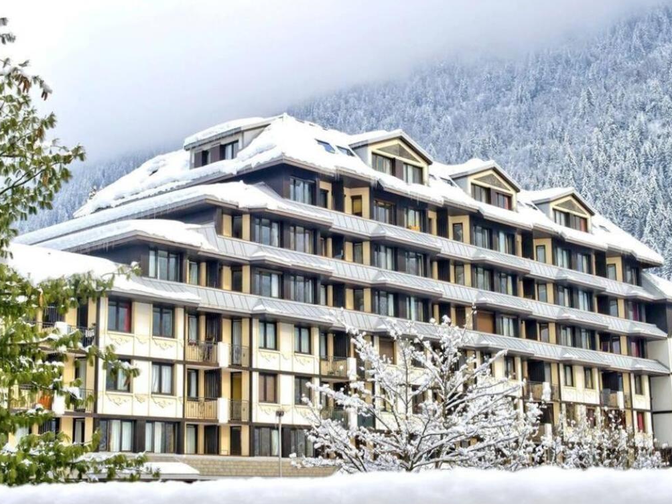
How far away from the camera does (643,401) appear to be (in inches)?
2803

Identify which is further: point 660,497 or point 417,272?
point 417,272

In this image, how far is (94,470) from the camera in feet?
43.3

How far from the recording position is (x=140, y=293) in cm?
4479

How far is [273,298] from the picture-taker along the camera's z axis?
1989 inches

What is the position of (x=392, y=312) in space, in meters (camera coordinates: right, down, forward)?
(2.73, 2.91, 56.33)

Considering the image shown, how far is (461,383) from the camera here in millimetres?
29461

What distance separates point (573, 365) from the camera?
67030 millimetres

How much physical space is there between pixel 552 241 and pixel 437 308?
12220mm

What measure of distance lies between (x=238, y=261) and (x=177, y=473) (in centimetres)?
1007

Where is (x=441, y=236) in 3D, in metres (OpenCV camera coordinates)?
(5.53, -0.82, 61.51)

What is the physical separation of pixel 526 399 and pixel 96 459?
2000 inches

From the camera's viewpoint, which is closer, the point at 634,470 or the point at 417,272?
the point at 634,470

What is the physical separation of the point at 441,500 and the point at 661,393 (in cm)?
7345

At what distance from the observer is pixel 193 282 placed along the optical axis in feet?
159

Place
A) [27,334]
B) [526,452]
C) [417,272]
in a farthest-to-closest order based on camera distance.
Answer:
1. [417,272]
2. [526,452]
3. [27,334]

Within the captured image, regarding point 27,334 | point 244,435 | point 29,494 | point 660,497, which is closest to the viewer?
point 660,497

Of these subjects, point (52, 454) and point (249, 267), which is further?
point (249, 267)

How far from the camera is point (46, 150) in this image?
14680 millimetres

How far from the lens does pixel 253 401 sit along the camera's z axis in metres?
48.5

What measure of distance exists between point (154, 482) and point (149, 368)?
4376cm

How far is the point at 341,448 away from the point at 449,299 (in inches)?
1334

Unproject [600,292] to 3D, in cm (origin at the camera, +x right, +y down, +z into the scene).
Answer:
(1578, 242, 7033)
